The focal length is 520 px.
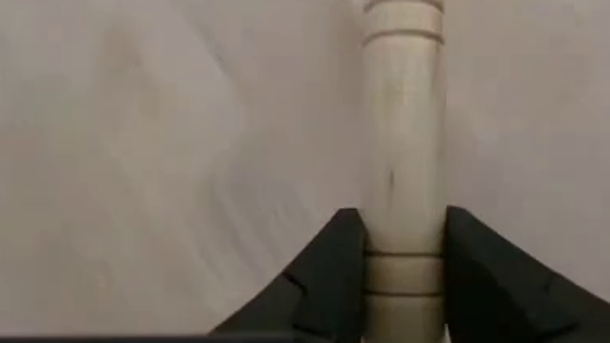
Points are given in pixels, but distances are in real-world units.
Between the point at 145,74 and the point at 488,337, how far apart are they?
14.7 centimetres

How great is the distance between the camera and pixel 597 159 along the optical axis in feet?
0.48

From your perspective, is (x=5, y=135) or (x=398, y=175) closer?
(x=398, y=175)

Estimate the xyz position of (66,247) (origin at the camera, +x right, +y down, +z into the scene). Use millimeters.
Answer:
(-74, 24, 169)

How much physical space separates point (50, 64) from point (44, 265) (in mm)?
70

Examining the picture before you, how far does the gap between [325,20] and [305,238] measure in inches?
2.93

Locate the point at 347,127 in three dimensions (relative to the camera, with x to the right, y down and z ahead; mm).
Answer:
(14, -14, 164)

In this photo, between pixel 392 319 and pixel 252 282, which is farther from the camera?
pixel 252 282

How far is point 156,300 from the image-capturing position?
16.0 centimetres

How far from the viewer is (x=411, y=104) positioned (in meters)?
0.10

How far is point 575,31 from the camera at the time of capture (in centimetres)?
15.9

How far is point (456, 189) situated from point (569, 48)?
6.0cm

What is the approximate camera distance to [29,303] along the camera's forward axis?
16.6cm

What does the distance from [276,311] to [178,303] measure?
0.333ft

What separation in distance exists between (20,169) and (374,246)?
0.14m

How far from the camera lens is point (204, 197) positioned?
0.543 ft

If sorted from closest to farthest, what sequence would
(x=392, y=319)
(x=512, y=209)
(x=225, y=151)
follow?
1. (x=392, y=319)
2. (x=512, y=209)
3. (x=225, y=151)

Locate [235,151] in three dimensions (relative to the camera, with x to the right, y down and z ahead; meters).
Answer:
(-0.022, -0.007, 0.168)

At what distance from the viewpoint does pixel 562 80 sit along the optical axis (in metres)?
0.15

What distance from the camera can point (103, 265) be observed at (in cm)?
16.5

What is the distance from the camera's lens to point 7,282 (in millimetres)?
169

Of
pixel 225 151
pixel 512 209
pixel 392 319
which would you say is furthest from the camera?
pixel 225 151

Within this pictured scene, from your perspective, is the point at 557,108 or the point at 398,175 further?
the point at 557,108
